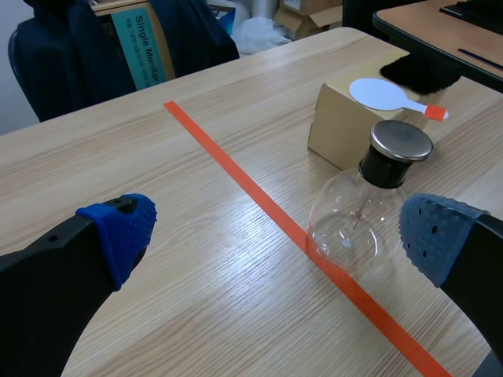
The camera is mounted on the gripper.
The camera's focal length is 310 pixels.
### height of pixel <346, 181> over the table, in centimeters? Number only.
9.1

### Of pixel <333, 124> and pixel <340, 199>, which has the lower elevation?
pixel <333, 124>

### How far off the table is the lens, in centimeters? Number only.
30.3

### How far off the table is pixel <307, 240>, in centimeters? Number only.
0.0

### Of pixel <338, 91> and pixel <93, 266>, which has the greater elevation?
pixel <93, 266>

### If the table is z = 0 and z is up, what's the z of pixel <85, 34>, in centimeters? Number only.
8.0

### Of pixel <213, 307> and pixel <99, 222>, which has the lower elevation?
pixel <213, 307>

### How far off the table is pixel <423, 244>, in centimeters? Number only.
22.0

